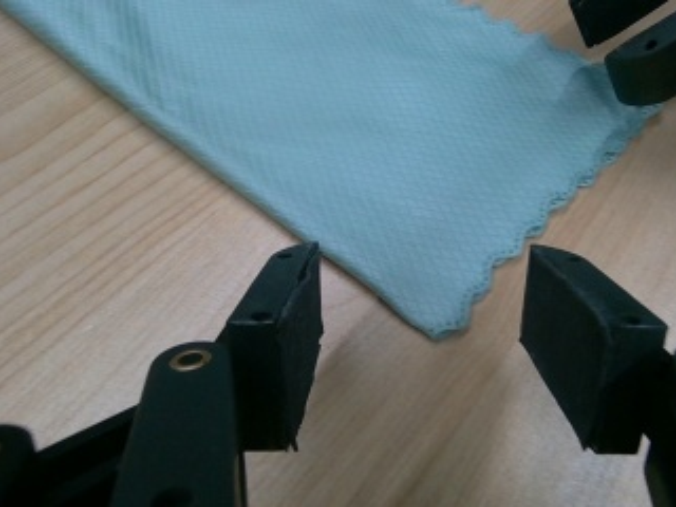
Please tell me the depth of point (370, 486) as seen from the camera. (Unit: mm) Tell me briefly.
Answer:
101 mm or so.
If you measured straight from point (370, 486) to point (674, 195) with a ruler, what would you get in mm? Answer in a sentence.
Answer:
It comes to 125 mm.
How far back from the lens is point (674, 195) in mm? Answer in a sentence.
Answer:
It's about 134 mm away.
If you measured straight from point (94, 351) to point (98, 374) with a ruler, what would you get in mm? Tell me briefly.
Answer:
~7 mm
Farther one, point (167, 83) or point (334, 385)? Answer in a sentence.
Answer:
My answer is point (167, 83).
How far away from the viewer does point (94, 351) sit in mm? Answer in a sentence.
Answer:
The depth is 120 mm.
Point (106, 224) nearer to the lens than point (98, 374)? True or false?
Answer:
false
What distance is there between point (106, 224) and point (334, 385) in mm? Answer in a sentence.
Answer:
My estimate is 83 mm.
